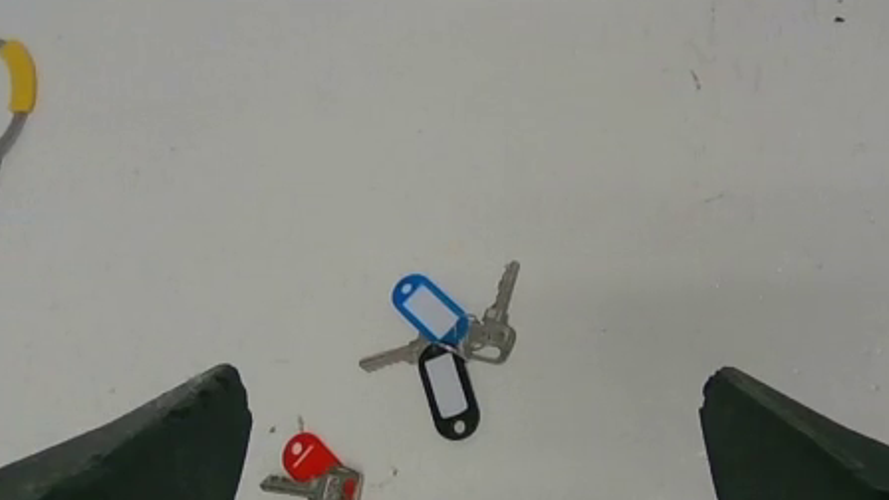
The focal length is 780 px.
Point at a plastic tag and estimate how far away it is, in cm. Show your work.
Position in the image: (306, 455)
Opposite edges: (291, 477), (325, 443)
Span in pixels = √((325 - 291)² + (477 - 443)²) = 48 px
Real span ≈ 2.3 cm
Distance = focal length · real span / span in pixels = 780 · 2.3 / 48 = 37.4 cm
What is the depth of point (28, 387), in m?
0.450
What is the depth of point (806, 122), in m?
0.360
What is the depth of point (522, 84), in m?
0.419
